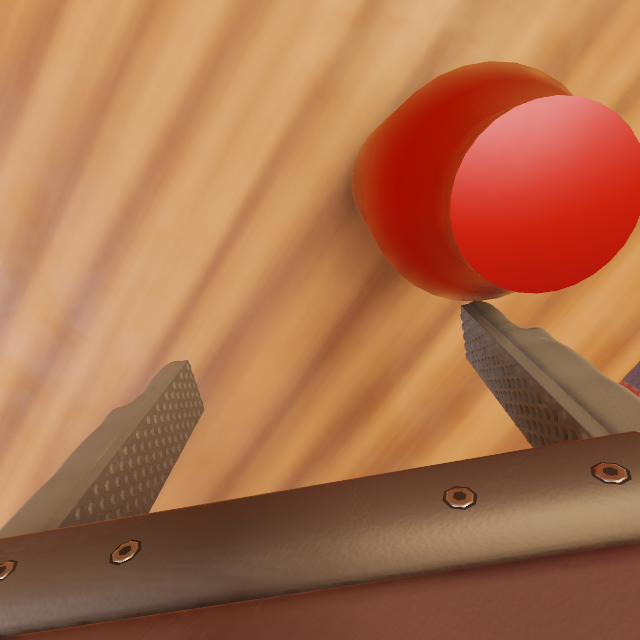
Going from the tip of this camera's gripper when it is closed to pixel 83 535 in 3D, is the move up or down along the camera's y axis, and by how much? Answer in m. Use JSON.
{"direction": "down", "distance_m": 0.019}

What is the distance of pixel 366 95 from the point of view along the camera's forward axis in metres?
0.259

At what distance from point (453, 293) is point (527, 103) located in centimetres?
6.5

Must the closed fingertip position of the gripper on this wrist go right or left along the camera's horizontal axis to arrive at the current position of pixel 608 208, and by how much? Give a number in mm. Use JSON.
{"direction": "right", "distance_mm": 64}

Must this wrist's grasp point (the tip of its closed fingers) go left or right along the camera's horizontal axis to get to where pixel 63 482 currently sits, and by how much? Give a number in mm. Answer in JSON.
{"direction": "left", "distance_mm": 66}

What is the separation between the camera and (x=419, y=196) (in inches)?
4.96

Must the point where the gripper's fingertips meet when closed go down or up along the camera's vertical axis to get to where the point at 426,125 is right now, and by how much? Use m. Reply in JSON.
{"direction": "up", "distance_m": 0.070}

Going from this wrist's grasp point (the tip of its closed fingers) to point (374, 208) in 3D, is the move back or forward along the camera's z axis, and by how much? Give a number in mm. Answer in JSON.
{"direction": "back", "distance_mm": 38}

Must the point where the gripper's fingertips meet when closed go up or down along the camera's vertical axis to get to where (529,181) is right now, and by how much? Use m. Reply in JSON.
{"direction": "up", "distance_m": 0.048}

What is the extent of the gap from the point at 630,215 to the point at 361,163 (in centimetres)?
11.4

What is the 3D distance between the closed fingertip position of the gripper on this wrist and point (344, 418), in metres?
0.152

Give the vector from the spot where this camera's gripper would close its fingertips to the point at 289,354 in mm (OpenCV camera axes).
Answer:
(-24, 8, 126)

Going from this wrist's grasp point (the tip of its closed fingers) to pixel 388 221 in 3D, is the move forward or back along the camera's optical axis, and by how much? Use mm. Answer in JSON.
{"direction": "back", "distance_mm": 43}

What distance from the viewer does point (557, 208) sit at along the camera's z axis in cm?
10.4

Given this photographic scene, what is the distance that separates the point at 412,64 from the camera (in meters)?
0.253

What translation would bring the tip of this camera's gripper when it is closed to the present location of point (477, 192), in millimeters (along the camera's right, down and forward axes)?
(33, -45, -81)

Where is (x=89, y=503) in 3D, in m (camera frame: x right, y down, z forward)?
(-0.055, 0.044, 0.109)

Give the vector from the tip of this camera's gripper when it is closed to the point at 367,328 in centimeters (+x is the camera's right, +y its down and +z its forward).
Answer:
(2.9, -1.0, 11.8)

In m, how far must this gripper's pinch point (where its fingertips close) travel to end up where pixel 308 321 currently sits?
0.119

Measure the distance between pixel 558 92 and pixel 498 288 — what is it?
5.5 centimetres
